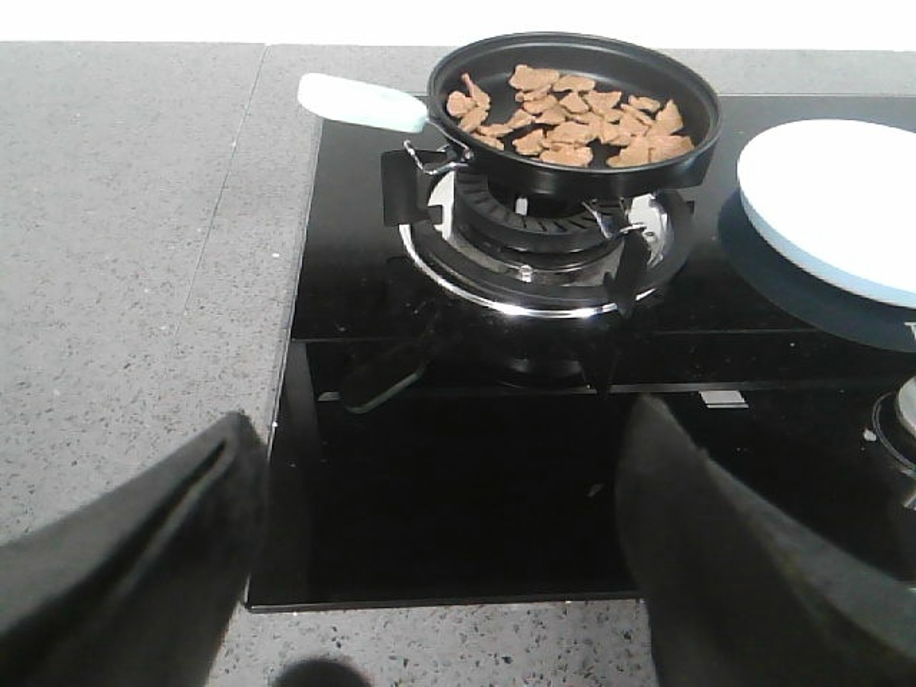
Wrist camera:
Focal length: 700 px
What are the camera-frame x, y, z coordinates of the pale handle, in millimetres? The axes are x right, y down, z forward.
[-43, -96, 328]

